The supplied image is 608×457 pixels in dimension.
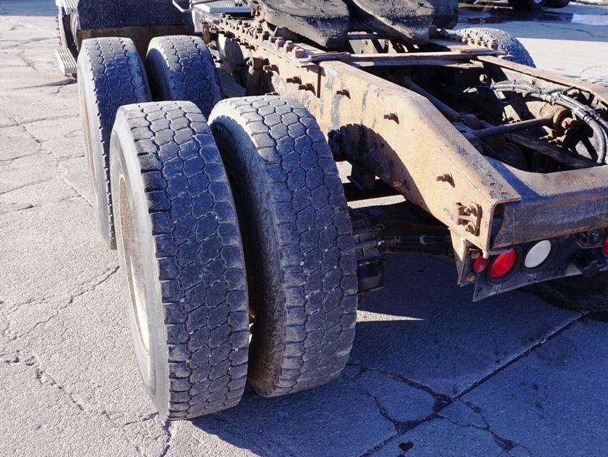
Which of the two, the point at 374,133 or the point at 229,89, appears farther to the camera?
the point at 229,89

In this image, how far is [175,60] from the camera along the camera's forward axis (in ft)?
13.3

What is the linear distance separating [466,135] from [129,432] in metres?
1.77

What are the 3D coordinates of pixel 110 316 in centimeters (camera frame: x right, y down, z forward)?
(-96, 43, 345)

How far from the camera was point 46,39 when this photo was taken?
11065 millimetres

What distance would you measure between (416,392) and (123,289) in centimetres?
141

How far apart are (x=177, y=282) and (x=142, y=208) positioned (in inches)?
11.1

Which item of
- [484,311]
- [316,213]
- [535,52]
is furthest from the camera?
[535,52]

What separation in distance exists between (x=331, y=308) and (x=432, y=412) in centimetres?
76

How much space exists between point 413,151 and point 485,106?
139cm

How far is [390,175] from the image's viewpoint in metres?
2.65

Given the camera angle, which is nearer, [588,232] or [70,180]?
[588,232]

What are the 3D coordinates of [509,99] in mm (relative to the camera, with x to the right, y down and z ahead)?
(1071, -671, 3495)

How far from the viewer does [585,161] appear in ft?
9.65

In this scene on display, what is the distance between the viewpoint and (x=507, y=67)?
11.1 ft

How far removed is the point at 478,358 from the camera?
313cm

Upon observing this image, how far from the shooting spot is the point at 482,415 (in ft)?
9.12

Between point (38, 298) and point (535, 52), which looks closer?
point (38, 298)

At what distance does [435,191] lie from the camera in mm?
2342

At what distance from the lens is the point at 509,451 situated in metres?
2.59

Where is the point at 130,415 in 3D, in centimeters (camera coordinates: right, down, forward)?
(-69, 74, 277)

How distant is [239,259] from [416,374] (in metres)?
1.16

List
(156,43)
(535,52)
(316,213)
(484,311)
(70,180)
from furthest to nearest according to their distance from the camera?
(535,52), (70,180), (156,43), (484,311), (316,213)
